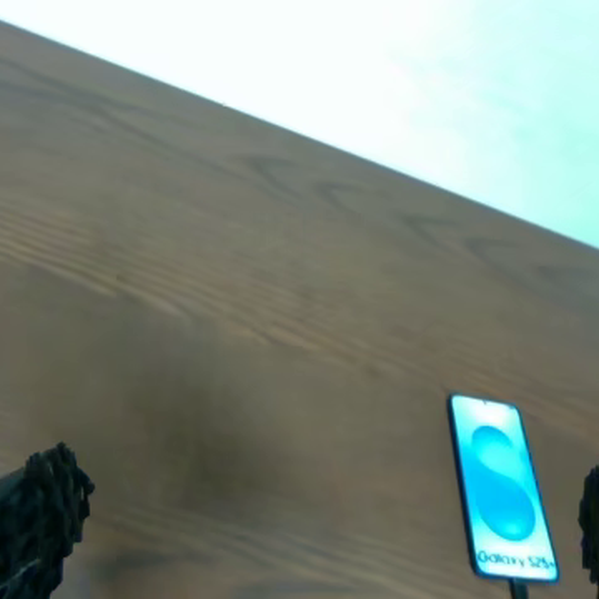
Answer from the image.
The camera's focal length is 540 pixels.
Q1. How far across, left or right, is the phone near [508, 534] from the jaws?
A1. 0.140 m right, roughly.

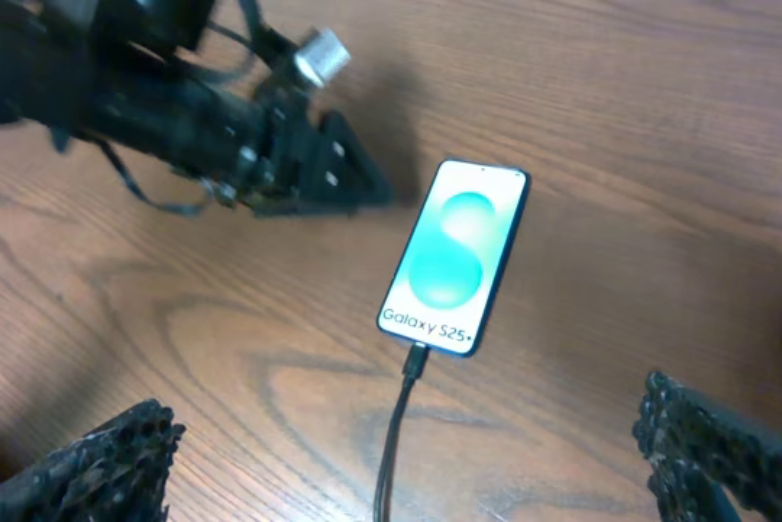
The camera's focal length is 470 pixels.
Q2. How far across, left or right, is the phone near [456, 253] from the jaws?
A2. 0.049 m right, roughly.

